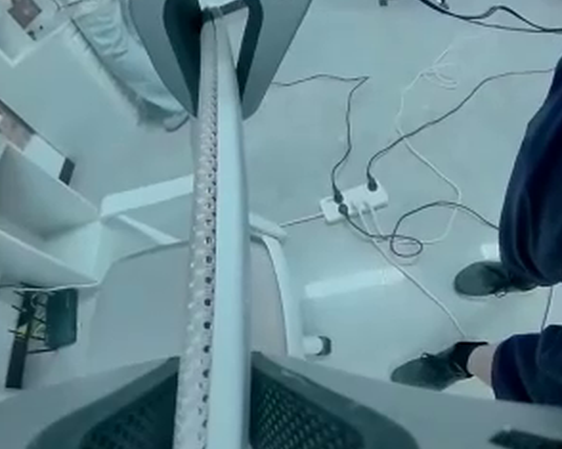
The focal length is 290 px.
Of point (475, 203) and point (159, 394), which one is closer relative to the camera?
point (159, 394)

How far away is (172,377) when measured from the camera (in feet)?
0.29

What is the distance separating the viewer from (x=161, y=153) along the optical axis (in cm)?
137.9

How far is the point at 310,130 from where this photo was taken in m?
1.19

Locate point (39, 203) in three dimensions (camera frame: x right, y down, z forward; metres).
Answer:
(-1.026, -0.089, 0.959)

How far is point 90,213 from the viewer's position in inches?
42.96

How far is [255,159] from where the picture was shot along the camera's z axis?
1181mm

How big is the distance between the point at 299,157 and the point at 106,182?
1.06 metres

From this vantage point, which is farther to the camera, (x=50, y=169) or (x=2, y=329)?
(x=50, y=169)

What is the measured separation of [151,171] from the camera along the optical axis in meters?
1.34

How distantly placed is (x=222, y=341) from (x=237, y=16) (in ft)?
8.14

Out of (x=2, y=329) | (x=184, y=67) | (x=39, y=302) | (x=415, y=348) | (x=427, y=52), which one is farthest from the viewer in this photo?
(x=427, y=52)

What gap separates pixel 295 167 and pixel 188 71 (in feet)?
3.19

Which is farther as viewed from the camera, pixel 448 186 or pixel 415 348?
pixel 448 186

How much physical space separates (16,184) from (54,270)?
39.2 cm

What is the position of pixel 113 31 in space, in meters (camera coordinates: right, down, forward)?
(-0.747, -0.935, 1.055)

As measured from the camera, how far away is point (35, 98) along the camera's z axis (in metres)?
1.09

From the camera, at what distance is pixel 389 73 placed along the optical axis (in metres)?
1.26

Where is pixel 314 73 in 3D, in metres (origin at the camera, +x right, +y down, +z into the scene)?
(0.188, -0.740, 1.356)

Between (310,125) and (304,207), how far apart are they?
401 millimetres

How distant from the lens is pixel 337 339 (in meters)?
0.81

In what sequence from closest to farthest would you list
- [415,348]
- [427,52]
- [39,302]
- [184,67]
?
1. [184,67]
2. [415,348]
3. [39,302]
4. [427,52]

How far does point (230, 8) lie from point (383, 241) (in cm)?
220.9
